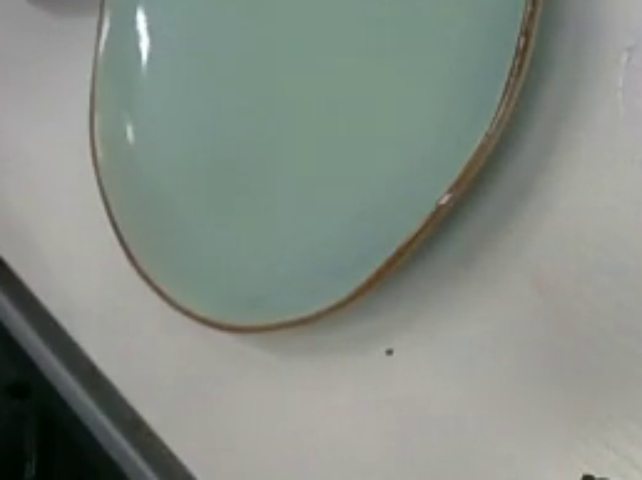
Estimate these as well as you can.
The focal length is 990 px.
The spot at (x=628, y=312) sits 238 mm from the camera.
Measured from the camera, the spot at (x=8, y=468) is 384 mm away.
Out of the spot at (x=347, y=478) and the spot at (x=613, y=70), closest to the camera is the spot at (x=613, y=70).
The spot at (x=347, y=478) and the spot at (x=613, y=70) sit about 139 mm from each other.
Looking at the spot at (x=583, y=143) and the spot at (x=31, y=93), what sits nearer the lens is the spot at (x=583, y=143).
Relative to the camera, the spot at (x=379, y=98) sits at a depth of 311 mm.
